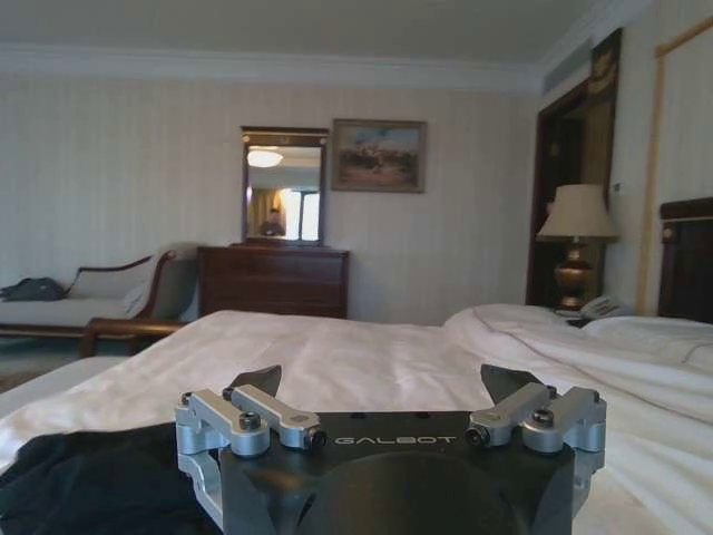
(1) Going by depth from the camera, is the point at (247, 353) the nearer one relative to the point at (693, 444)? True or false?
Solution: False.
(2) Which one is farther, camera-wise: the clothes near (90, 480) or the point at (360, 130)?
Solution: The point at (360, 130), it's more distant.
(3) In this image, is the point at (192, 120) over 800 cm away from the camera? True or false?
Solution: False.
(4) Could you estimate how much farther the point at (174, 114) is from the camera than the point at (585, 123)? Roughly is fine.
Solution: Depth difference is 67 cm.
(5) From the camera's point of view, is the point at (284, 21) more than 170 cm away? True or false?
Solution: True.
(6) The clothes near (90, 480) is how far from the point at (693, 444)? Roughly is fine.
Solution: 79 cm
